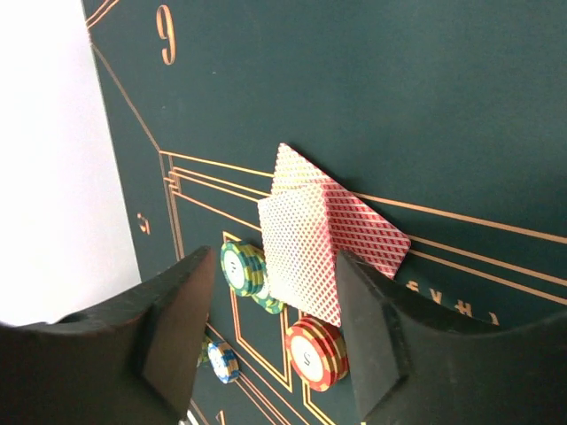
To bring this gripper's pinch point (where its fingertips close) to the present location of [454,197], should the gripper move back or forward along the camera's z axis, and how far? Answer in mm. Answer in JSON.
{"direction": "back", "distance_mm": 26}

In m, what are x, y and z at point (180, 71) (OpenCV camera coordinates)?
(-0.080, -0.111, 0.275)

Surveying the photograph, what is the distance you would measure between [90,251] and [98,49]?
12.45 inches

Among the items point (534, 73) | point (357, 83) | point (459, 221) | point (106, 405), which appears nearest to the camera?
point (106, 405)

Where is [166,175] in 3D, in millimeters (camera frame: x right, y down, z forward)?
(-120, -37, 362)

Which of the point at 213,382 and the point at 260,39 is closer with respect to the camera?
the point at 260,39

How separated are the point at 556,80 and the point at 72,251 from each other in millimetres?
634

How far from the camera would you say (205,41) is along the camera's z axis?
9.13 inches

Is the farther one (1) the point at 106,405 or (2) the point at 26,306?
(2) the point at 26,306

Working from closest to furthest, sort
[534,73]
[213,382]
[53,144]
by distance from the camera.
[534,73] → [213,382] → [53,144]

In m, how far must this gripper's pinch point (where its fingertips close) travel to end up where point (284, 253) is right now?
0.046

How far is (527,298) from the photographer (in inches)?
4.39

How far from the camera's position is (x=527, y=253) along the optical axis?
10.8 centimetres

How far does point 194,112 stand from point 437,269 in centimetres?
21.3

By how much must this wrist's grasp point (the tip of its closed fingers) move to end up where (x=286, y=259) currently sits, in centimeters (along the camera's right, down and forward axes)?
(0.6, 0.8, 4.6)

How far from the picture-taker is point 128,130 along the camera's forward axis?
436 mm

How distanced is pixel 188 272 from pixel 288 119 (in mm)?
106

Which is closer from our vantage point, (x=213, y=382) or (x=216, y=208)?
(x=216, y=208)

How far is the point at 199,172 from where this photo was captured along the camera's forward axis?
0.292m

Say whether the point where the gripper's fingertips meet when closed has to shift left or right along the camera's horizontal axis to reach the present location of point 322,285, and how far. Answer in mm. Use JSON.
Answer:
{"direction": "right", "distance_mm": 23}

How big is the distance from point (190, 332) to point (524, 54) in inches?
5.05

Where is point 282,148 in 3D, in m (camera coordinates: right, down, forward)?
(0.000, -0.034, 0.189)

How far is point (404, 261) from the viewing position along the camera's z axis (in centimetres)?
14.7

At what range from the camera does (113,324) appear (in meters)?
0.067

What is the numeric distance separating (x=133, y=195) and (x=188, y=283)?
43.2 centimetres

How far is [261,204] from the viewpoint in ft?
0.674

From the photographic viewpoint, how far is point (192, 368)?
0.379 ft
